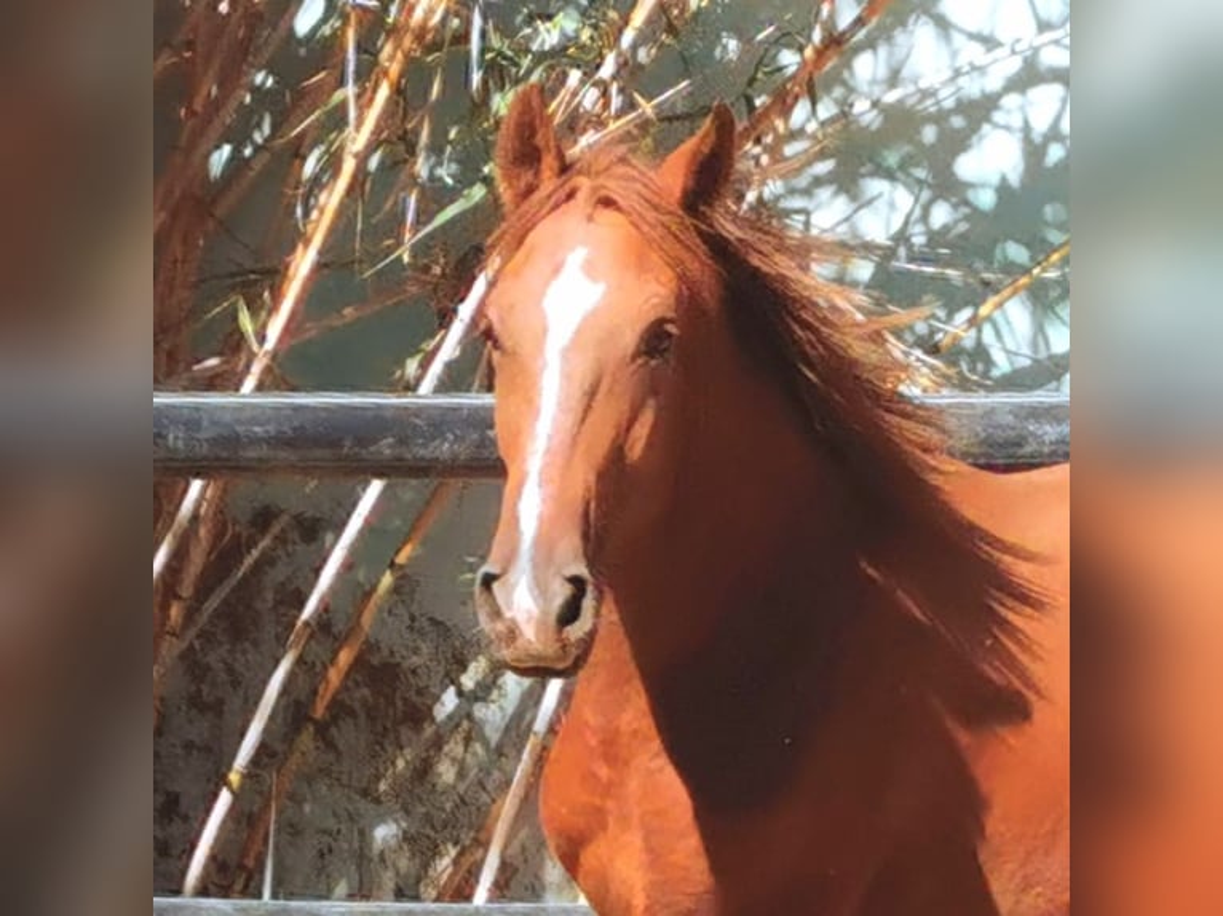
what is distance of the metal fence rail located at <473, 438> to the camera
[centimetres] From the lens, the metal fence rail located at <473, 438> is about 345.5 centimetres away.
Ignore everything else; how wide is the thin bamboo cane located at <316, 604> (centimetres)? The span of the thin bamboo cane located at <316, 604> from edge to edge is 2.8 centimetres.
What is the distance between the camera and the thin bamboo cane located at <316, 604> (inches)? The thin bamboo cane located at <316, 604> sits 138.2 inches from the camera.
